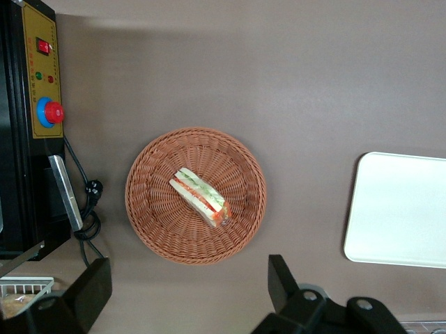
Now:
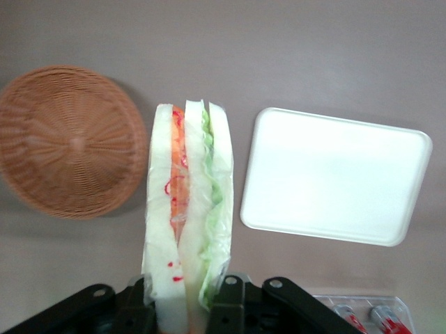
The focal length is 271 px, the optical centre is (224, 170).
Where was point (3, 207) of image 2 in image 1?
[122, 254]
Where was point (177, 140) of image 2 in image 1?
out of view
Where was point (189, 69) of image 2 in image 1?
[296, 122]
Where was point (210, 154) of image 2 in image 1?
out of view
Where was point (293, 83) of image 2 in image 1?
[389, 129]
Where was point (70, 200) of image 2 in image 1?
[190, 247]
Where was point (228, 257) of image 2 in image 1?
moved
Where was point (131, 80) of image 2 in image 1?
[244, 133]
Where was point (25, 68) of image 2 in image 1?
[149, 128]
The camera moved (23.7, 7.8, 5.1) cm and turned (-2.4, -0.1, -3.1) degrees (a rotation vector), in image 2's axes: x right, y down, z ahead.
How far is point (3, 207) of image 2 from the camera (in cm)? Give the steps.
Same point in image 1: (122, 254)
Lens distortion: small
Corrected for the turn = (122, 254) rotated by (2.4, 0.1, 3.1) degrees = (120, 236)
Disparity in x = 120 − 3 = 117 px
Pixels from centre = 120 − 224 = -104 px
Depth = (focal length × move right − pixels from centre × move ahead) ÷ disparity = (271 × 23.7 − (-104) × 5.1) ÷ 117 = (6422.7 − (-530.4)) ÷ 117 = 6953.1 ÷ 117 = 59.4 cm
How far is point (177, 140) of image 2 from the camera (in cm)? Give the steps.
Same point in image 1: out of view, so can't triangulate
Estimated depth ≈ 15.4 cm
